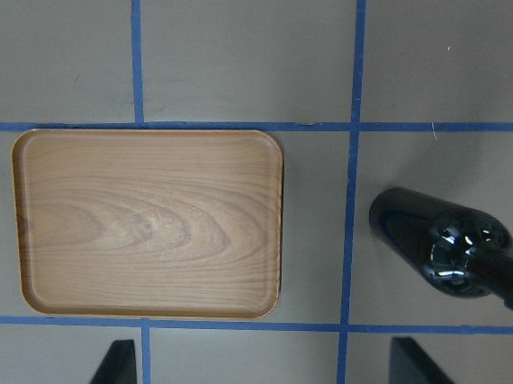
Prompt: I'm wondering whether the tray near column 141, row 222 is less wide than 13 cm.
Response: no

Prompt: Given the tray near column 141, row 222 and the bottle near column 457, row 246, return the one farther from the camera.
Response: the tray

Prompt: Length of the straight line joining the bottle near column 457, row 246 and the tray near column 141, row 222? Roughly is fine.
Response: 33 cm

